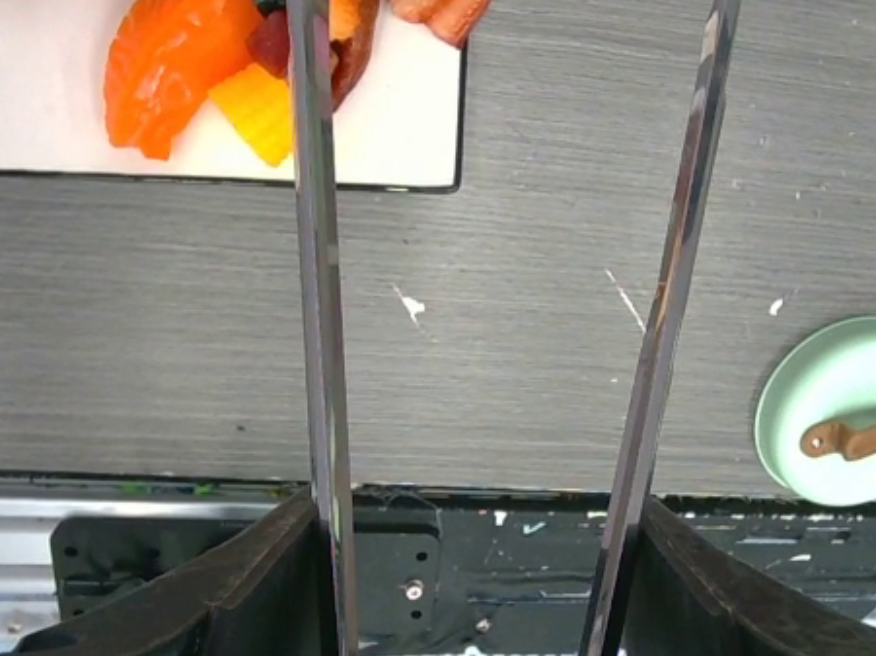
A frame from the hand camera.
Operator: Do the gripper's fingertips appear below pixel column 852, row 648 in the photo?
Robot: No.
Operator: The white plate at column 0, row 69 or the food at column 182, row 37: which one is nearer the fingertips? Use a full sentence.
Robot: Between the food at column 182, row 37 and the white plate, the end-of-arm tool is nearest to the food.
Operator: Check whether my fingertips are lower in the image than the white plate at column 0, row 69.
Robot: Yes.
